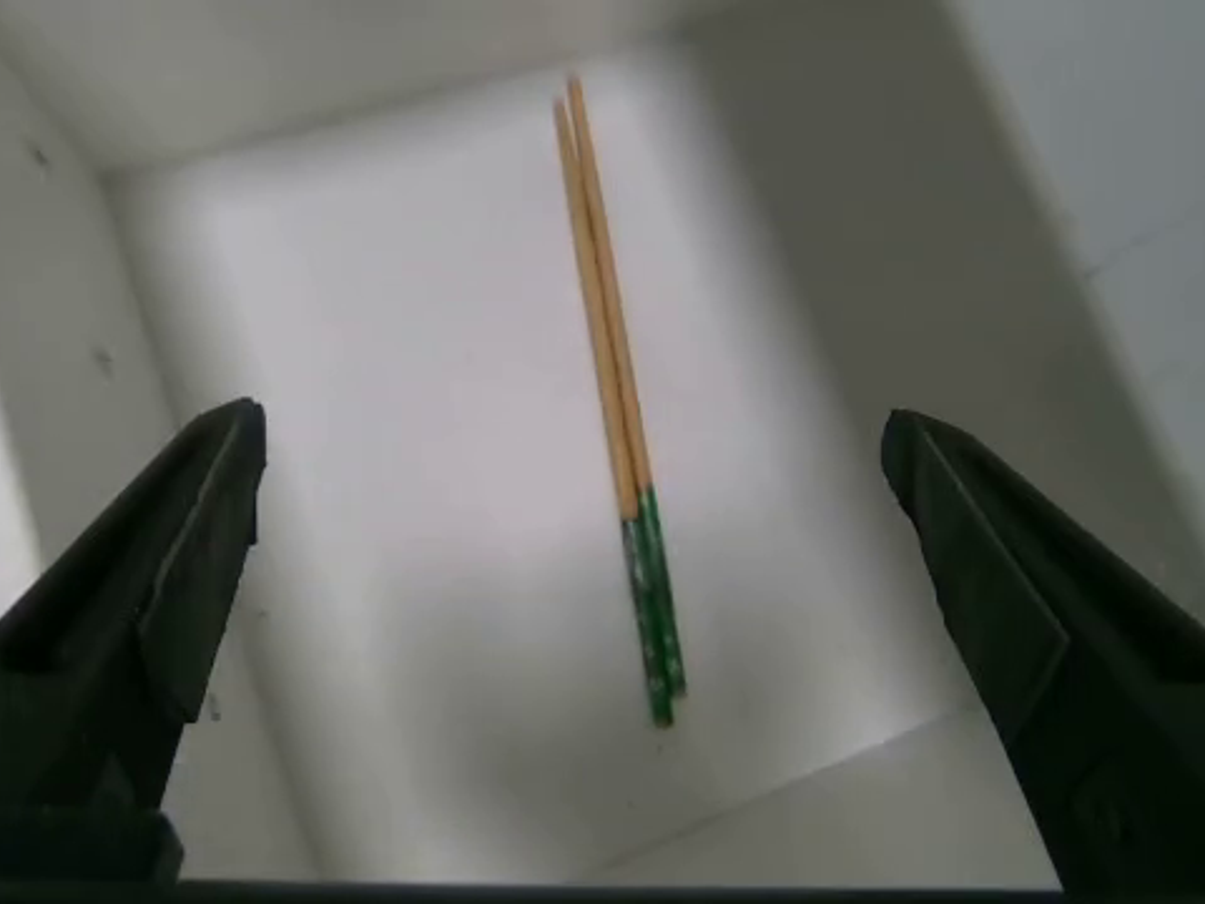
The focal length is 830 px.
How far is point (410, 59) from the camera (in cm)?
28.6
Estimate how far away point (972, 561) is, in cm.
10.0
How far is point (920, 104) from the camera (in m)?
0.342
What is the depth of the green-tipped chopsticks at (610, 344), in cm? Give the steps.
Physical size ≈ 24.7 cm
Endpoints: (568, 82), (672, 721)
Size in pixels = sqrt((672 - 568)^2 + (721 - 82)^2) = 647 px
Distance from the camera = focal length * physical size / size in pixels = 830 * 24.7 / 647 = 31.7 cm
